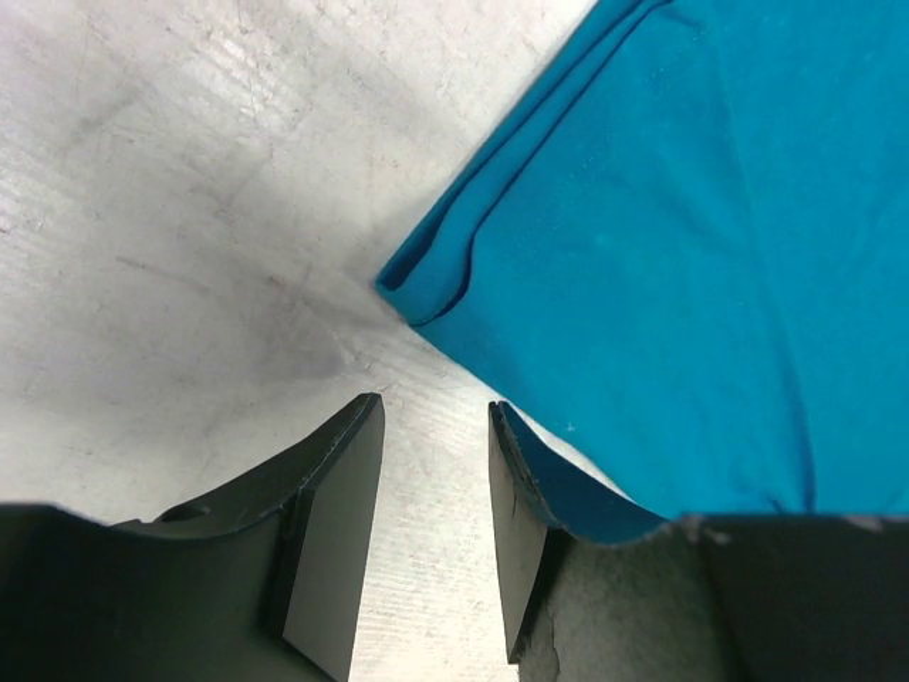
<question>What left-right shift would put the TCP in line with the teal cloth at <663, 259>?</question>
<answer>Just about 3.1in right.</answer>
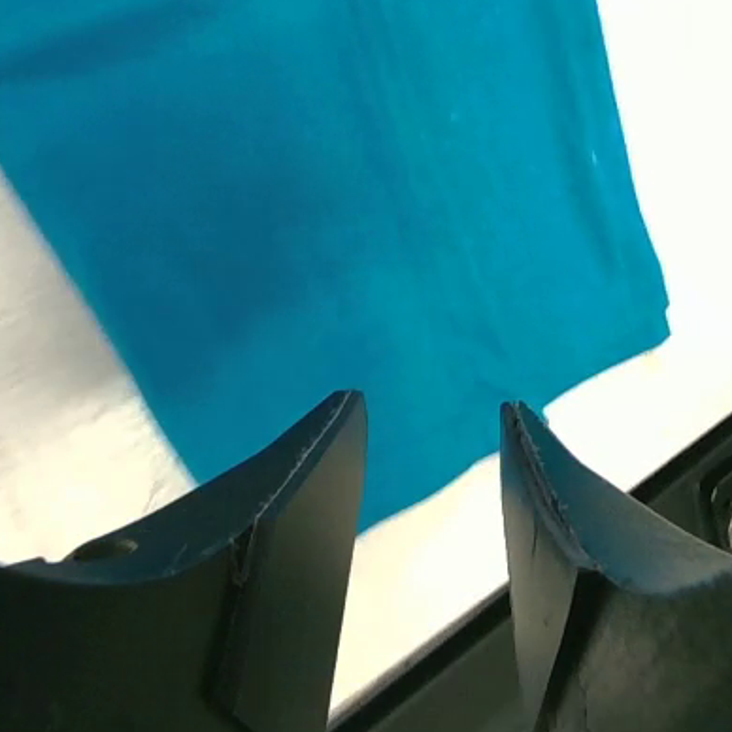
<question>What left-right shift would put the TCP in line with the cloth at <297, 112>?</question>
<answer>Just about 1.7in left.</answer>
